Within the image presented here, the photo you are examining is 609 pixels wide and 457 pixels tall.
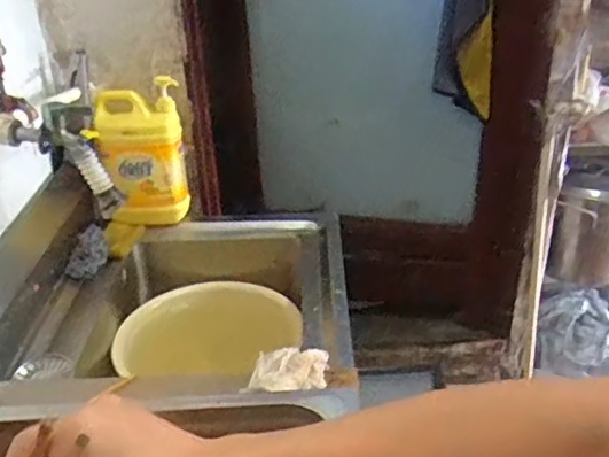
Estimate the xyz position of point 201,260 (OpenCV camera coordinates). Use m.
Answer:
(-0.194, 0.060, 1.270)

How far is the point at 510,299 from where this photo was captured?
4.770ft

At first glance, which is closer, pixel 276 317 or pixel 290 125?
pixel 276 317

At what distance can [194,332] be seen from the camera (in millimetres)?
1161

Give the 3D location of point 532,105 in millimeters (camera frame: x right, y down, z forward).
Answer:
(434, -234, 1229)

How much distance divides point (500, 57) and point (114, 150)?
0.726 meters

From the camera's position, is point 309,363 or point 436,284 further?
point 436,284

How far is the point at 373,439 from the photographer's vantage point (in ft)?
1.105

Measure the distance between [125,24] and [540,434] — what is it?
1074mm

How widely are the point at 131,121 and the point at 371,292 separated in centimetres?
65.3

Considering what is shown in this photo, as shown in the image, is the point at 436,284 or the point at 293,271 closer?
the point at 293,271

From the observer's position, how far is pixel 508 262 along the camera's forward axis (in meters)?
1.415

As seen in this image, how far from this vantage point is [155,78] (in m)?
1.207

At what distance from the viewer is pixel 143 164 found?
120.0 centimetres

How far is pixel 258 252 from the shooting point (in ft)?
4.112

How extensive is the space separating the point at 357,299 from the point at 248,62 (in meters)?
0.587

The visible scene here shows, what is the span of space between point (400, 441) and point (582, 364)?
4.512 ft

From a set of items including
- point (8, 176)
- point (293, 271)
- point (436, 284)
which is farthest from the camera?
point (436, 284)

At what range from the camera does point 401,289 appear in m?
1.494

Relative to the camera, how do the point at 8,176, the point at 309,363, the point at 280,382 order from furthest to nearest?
the point at 8,176 → the point at 309,363 → the point at 280,382

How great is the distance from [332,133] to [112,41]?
1.867 feet

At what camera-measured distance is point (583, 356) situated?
1.532 meters

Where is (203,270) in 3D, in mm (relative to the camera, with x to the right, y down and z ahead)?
(-192, 80, 1286)
